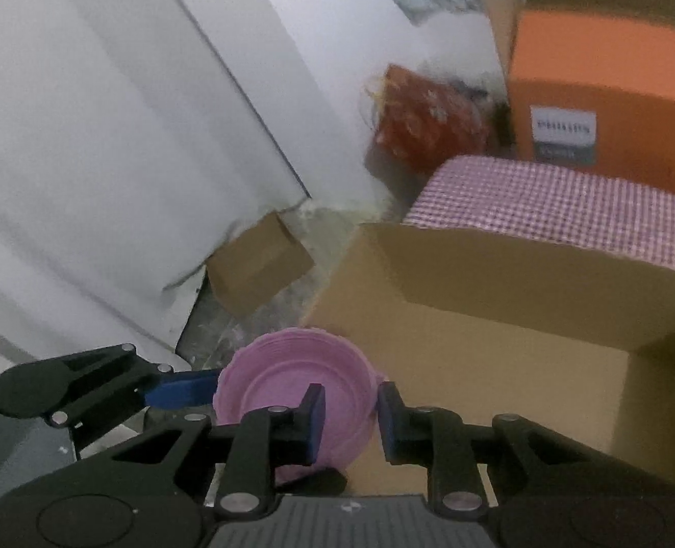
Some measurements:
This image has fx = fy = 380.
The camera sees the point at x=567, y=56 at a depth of 375 mm.
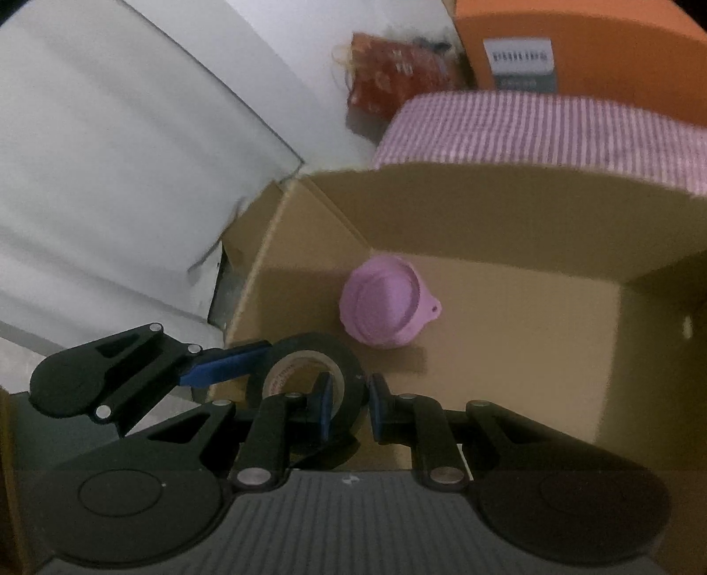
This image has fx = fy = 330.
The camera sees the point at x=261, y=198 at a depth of 1041 mm.
